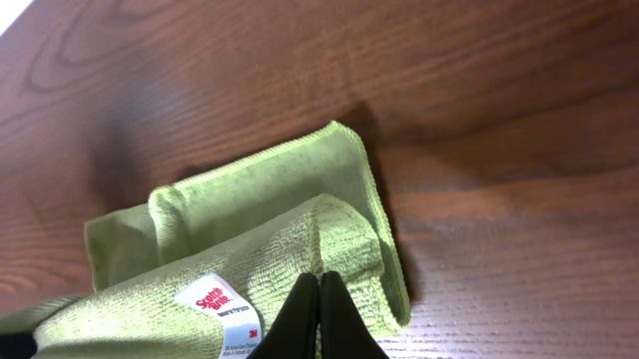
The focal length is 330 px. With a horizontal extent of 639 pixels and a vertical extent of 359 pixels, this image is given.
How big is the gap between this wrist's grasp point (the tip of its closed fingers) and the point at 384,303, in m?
0.08

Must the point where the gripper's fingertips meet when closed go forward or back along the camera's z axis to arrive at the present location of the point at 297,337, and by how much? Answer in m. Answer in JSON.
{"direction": "back", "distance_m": 0.033}

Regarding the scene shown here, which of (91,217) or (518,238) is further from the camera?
(91,217)

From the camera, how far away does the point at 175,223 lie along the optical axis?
0.781ft

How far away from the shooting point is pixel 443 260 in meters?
0.15

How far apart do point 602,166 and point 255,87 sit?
186mm

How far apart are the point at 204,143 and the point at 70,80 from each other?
0.737 ft

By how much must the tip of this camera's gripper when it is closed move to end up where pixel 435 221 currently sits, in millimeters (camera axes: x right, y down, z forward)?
(58, -14, 61)

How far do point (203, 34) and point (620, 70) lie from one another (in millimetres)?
244

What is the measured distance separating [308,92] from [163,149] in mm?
140

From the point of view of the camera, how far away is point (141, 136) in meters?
0.28

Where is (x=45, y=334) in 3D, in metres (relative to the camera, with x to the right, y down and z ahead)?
(-0.194, 0.112, 0.230)

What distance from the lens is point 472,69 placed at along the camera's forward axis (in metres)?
0.15

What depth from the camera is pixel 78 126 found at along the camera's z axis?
33.3cm

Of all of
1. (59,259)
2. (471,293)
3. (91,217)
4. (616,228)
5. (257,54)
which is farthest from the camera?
(59,259)

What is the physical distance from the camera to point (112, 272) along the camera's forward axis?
0.943 feet

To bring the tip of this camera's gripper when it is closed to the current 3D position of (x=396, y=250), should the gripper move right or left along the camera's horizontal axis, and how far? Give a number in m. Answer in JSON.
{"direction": "right", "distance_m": 0.041}

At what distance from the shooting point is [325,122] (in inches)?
7.39

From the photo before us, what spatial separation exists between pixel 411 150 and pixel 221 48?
157 millimetres

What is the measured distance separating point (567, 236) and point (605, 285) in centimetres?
2.1

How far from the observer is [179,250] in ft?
0.78

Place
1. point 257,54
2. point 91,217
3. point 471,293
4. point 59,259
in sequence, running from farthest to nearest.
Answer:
1. point 59,259
2. point 91,217
3. point 257,54
4. point 471,293

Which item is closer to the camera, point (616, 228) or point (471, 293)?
point (616, 228)

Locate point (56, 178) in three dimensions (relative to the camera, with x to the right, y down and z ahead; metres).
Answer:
(-0.287, 0.000, 0.354)

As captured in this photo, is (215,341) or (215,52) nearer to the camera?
(215,341)

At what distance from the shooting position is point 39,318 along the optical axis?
0.23 meters

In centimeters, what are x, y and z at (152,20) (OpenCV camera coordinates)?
(-14.1, -13.5, 27.5)
